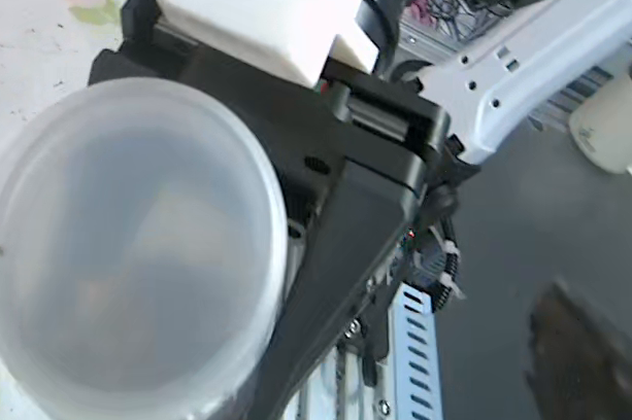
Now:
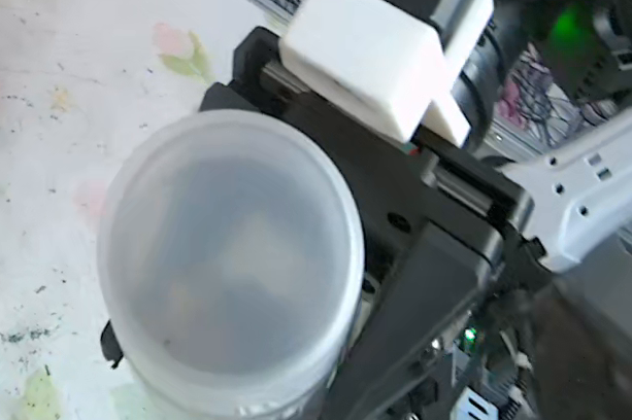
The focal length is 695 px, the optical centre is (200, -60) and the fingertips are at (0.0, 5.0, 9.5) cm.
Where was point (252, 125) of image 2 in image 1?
[146, 91]
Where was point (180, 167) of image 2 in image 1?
[72, 149]
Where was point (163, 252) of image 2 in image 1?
[65, 246]
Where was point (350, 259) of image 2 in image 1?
[271, 219]
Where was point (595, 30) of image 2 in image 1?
out of view
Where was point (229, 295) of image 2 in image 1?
[148, 276]
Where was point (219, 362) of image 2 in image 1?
[139, 372]
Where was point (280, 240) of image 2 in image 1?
[196, 205]
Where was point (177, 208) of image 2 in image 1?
[75, 195]
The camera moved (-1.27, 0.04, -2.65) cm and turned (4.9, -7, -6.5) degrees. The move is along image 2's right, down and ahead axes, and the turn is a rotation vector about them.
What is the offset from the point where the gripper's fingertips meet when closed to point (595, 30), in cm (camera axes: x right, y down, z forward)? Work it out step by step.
In image 1: out of view, so can't triangulate
Depth by eye ≈ 27.6 cm
Right of the camera ≈ 15.7 cm
Down from the camera ≈ 3.4 cm
Offset = (right, down, depth) − fingertips = (15.7, 3.4, 27.6) − (0.0, 5.0, 9.5) = (15.7, -1.6, 18.1) cm
Is that point where the fingertips would close? no
